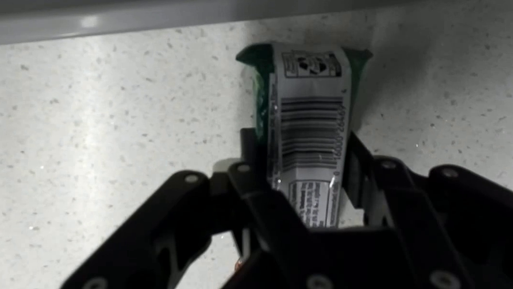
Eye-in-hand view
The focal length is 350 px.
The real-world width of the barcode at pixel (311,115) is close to 2.6 centimetres.
